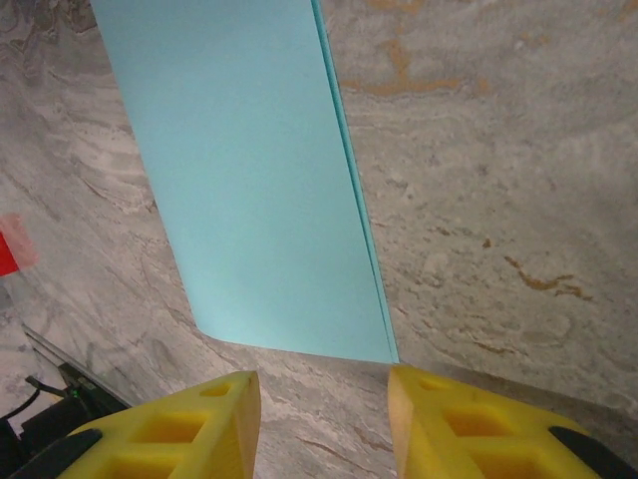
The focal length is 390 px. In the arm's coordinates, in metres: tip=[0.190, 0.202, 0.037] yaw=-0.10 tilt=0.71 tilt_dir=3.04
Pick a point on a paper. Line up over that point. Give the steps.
Paper: pixel (250, 180)
Spot straight below the gripper: (382, 335)
Offset right in the picture ≈ -0.048 m
Offset up in the picture ≈ 0.037 m
Picture right, in the arm's axes = (cos(yaw), sin(yaw)) = (cos(-0.10), sin(-0.10)) = (0.995, -0.100)
Picture up, in the arm's axes = (-sin(yaw), cos(yaw)) = (0.100, 0.995)
Move = offset right × picture right + offset up × picture up = -0.048 × (0.995, -0.100) + 0.037 × (0.100, 0.995) = (-0.044, 0.042) m
Goal = tip + move = (0.190, 0.202) + (-0.044, 0.042) = (0.146, 0.244) m
Length of the move = √((-0.044)² + 0.042²) = 0.061 m
Lined up before the move (within 0.02 m)? 0.061 ≥ 0.02, so no
